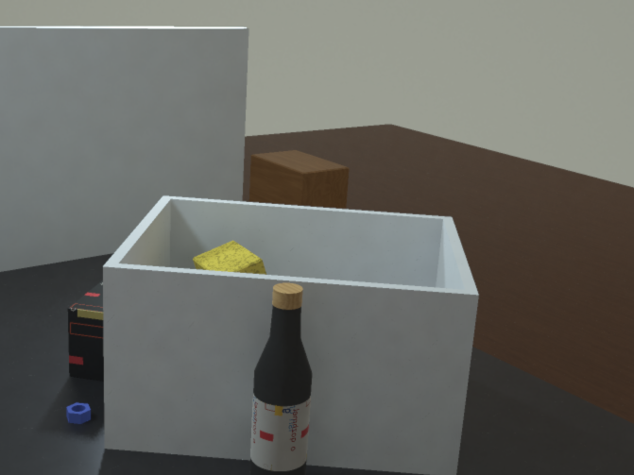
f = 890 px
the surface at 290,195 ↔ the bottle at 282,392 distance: 2109 mm.
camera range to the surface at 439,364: 965 mm.
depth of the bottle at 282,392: 894 mm.
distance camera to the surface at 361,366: 970 mm.
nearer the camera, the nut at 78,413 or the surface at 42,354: The nut at 78,413.
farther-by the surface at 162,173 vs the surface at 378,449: 681 mm.
